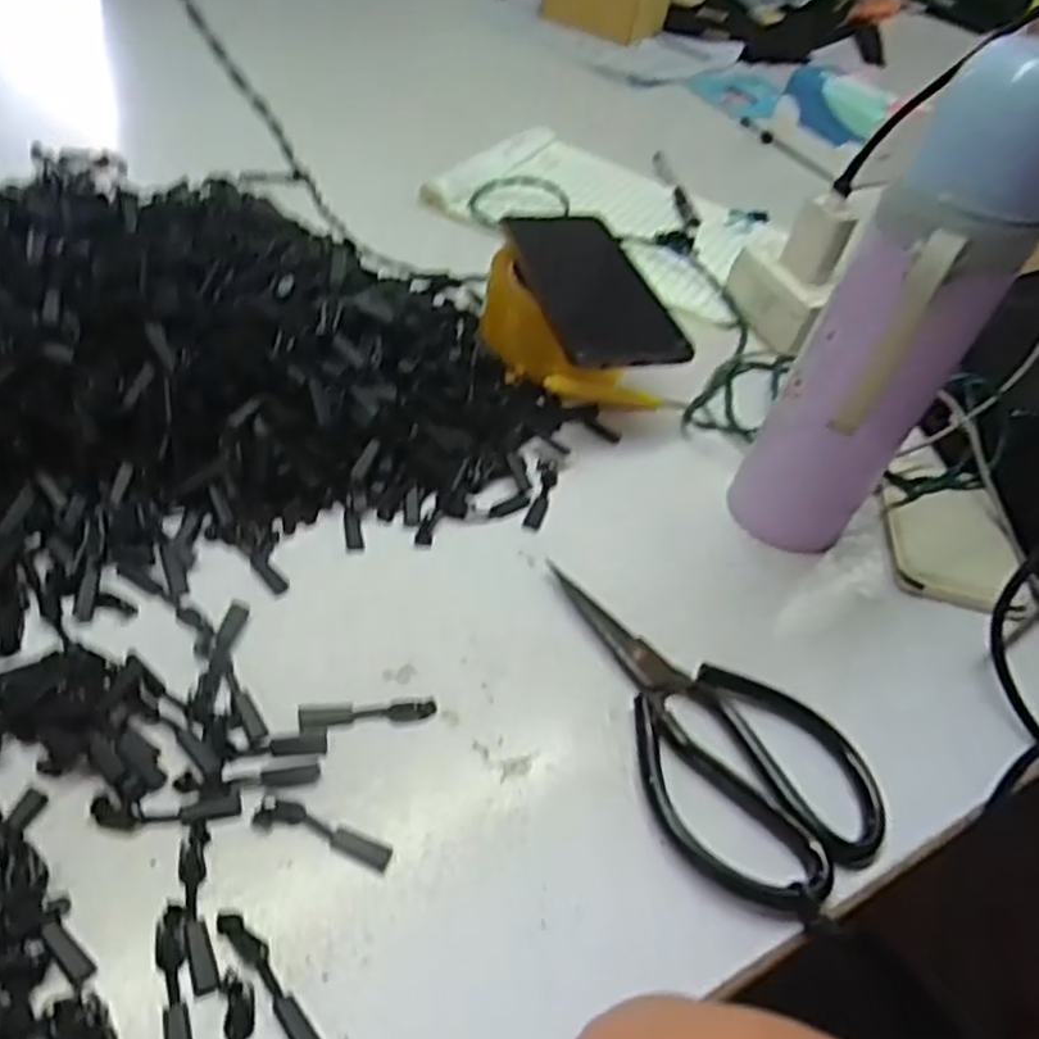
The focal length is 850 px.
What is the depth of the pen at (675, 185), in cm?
76.0
